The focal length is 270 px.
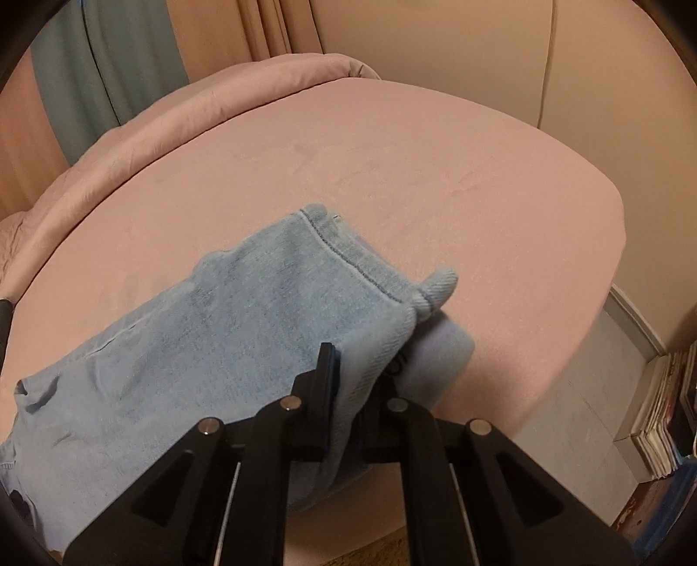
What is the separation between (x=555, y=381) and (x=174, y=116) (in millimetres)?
677

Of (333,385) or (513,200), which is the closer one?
(333,385)

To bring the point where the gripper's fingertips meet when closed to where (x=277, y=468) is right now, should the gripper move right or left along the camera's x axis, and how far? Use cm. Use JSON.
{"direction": "left", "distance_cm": 1.8}

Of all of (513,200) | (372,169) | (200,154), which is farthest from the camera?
(200,154)

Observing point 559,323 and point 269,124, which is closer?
point 559,323

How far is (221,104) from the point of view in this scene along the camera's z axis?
0.41 metres

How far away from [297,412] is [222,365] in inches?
3.07

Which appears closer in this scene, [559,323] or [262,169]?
[559,323]

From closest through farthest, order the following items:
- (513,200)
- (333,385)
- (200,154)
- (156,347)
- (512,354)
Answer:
1. (333,385)
2. (512,354)
3. (156,347)
4. (513,200)
5. (200,154)

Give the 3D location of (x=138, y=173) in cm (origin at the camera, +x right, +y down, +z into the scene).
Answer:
(-43.3, -22.7, 38.4)

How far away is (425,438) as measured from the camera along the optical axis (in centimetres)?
6.1

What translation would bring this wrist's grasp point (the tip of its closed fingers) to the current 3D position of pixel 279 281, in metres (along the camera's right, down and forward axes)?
(-0.041, -0.038, 0.019)

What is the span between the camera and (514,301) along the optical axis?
12.7cm

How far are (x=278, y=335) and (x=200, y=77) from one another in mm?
1341

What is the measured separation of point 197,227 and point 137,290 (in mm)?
81

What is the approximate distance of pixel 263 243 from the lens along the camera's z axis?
0.17 m

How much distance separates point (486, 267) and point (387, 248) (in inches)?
2.40

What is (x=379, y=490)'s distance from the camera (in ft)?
0.30

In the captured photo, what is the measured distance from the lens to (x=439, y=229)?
162mm

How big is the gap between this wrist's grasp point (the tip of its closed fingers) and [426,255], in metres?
0.07

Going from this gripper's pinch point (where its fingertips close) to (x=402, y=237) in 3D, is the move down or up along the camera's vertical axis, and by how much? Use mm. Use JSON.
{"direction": "up", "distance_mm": 65}

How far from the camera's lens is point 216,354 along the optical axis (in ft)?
0.43

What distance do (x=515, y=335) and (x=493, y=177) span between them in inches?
5.72

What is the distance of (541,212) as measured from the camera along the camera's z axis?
0.16m

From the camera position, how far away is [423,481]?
0.152 ft

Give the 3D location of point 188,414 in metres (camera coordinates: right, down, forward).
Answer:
(-0.087, 0.071, 0.112)

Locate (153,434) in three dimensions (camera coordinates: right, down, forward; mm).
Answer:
(-114, 88, 104)
